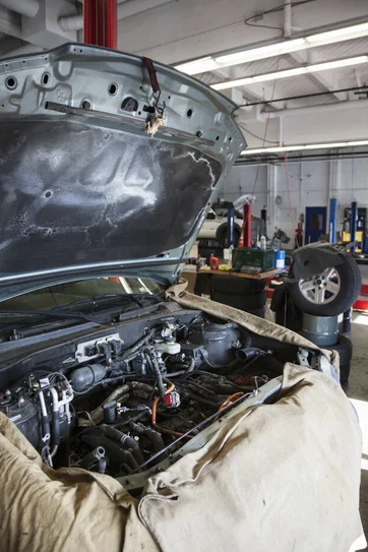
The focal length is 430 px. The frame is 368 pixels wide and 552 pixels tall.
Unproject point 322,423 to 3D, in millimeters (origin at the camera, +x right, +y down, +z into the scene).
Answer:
(545, 580, 1694)

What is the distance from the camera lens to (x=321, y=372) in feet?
6.77

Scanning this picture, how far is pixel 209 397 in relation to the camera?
6.84 ft

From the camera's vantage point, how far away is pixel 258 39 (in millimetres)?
4782

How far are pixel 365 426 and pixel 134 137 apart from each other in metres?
2.98

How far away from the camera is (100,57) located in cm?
160

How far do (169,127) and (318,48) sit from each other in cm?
550

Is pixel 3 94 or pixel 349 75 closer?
pixel 3 94

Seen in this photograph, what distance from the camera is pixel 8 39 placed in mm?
6432

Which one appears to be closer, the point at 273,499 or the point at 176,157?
the point at 273,499

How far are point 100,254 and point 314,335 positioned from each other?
289 cm

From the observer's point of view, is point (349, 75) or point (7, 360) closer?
point (7, 360)

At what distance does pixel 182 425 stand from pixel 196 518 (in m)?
0.76

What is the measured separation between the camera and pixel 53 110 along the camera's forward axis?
1.61 m

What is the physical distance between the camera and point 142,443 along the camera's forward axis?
5.72 ft

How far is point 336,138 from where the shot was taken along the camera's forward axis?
9541 millimetres

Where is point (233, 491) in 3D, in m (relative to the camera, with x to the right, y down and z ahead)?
(0.14, 0.63, 1.26)

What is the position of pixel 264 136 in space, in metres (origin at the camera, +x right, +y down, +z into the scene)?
(1.84, -3.16, 9.86)

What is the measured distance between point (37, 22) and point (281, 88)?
5.50 meters

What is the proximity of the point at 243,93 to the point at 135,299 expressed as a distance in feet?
26.8

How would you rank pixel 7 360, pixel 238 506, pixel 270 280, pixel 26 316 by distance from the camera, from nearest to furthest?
pixel 238 506
pixel 7 360
pixel 26 316
pixel 270 280

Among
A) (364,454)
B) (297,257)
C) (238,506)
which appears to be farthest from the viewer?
(297,257)

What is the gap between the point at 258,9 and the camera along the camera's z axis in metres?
4.62
